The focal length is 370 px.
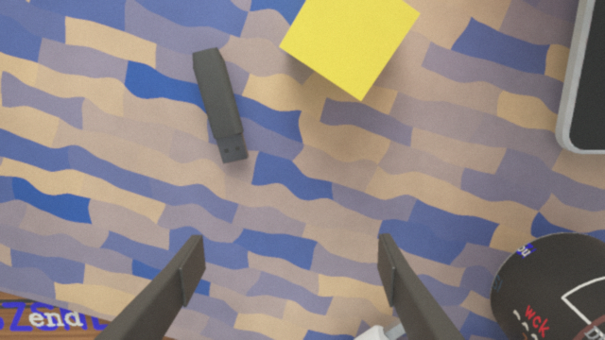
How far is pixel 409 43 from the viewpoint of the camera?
0.535 ft

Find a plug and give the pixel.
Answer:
(219, 104)

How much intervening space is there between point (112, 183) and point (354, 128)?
0.398ft

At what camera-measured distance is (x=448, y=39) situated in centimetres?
16.2

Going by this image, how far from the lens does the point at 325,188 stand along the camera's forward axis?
0.599ft

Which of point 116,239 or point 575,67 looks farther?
point 116,239

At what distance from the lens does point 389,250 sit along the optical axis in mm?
152

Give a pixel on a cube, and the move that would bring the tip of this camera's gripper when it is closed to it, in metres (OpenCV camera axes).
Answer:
(349, 39), offset (0.022, -0.083, -0.040)

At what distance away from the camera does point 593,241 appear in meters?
0.173

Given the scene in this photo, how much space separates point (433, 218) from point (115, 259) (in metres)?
0.165

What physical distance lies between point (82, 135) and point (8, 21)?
57 mm

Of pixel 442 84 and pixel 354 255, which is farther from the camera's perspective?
pixel 354 255

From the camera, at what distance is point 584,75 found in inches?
6.17

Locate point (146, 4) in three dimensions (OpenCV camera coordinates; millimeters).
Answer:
(-67, -72, 162)

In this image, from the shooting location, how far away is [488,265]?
0.192 m

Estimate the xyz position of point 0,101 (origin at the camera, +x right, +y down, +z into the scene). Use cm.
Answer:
(-14.1, -3.2, 17.5)

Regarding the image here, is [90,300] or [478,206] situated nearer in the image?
[478,206]

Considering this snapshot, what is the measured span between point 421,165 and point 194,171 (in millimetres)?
109

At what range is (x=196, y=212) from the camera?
0.188 metres
